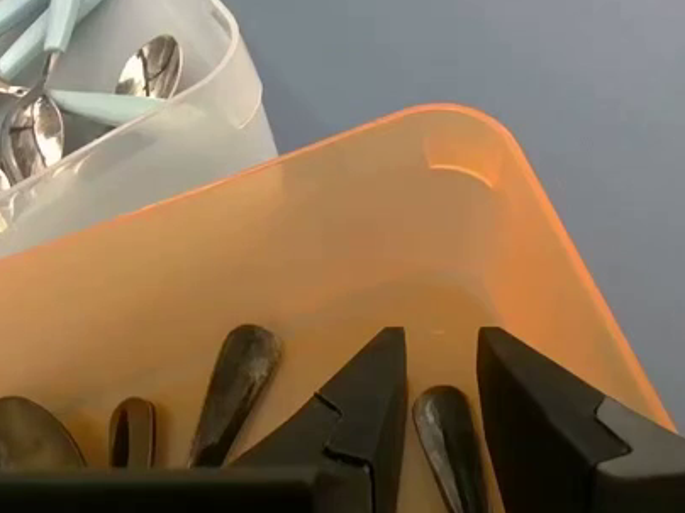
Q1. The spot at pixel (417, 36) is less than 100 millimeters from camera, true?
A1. No.

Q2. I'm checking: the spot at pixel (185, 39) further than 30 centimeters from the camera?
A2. No.

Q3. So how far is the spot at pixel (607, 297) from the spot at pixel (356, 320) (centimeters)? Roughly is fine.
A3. 8 centimeters.

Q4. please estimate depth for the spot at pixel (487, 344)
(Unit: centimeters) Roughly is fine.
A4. 10 centimeters.

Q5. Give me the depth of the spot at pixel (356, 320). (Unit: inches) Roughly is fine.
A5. 6 inches.

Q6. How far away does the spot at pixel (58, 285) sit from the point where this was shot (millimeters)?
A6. 136 millimeters.

